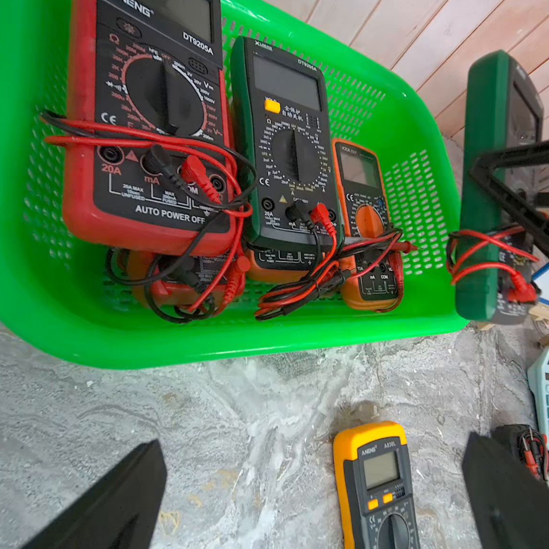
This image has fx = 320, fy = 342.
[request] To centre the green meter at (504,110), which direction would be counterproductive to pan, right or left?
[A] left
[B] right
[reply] [A] left
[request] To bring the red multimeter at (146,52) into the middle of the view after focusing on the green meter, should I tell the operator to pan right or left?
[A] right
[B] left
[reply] [B] left
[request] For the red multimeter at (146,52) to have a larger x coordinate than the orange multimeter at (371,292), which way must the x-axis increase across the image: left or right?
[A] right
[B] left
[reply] [B] left
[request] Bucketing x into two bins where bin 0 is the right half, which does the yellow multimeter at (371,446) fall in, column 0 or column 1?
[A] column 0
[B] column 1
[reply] [A] column 0
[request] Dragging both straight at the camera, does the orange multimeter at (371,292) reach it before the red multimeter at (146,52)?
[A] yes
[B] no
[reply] [B] no
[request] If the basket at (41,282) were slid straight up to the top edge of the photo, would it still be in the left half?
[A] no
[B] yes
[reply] [B] yes
